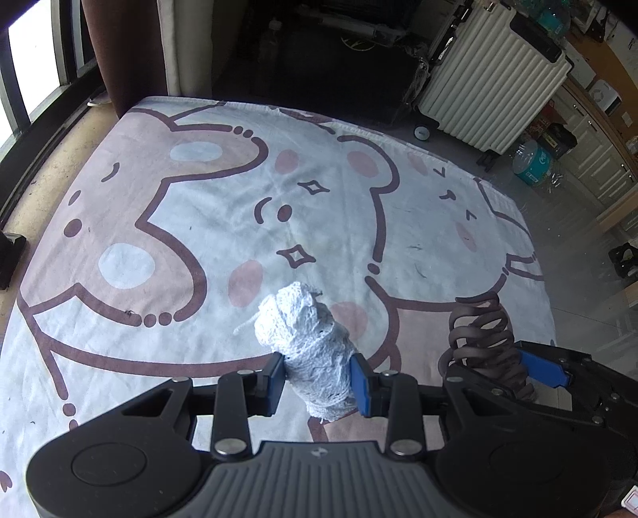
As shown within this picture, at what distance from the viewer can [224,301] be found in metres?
0.250

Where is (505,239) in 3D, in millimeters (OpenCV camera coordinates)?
(307, -84, 413)

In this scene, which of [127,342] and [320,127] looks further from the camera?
[320,127]

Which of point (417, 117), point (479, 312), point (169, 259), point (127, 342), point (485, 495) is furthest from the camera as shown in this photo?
point (417, 117)

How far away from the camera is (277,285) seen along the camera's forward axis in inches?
10.57

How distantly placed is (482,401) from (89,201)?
383 mm

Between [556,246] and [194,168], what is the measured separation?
1145 mm

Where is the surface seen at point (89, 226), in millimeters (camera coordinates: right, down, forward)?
(-242, -69, 242)

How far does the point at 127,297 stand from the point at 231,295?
9.8 centimetres

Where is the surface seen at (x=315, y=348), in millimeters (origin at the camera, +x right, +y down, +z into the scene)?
(-1, 28, 144)

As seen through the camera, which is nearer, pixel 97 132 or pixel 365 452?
pixel 365 452

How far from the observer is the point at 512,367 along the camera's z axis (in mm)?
173

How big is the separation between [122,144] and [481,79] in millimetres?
858

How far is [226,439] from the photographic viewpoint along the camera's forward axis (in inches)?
2.48

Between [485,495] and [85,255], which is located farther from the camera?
[85,255]

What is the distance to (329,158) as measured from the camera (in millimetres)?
364

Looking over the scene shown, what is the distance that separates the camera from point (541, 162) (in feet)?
2.670

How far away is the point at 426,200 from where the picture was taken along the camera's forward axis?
387 mm

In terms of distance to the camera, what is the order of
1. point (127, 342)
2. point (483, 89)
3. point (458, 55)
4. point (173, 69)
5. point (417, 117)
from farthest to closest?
1. point (417, 117)
2. point (483, 89)
3. point (458, 55)
4. point (173, 69)
5. point (127, 342)

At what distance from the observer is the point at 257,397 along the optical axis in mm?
100

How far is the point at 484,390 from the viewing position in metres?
0.082

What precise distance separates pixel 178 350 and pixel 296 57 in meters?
0.689

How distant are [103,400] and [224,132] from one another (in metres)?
0.340
